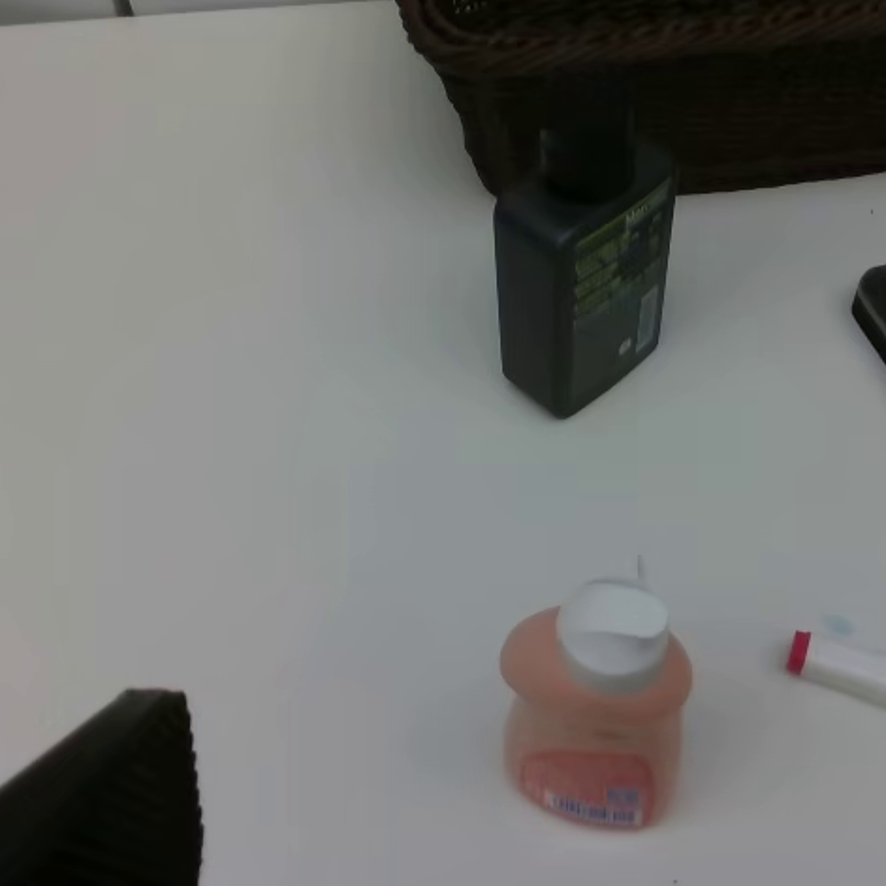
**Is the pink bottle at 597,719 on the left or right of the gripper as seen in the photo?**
right

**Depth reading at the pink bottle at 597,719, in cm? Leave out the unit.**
30.2

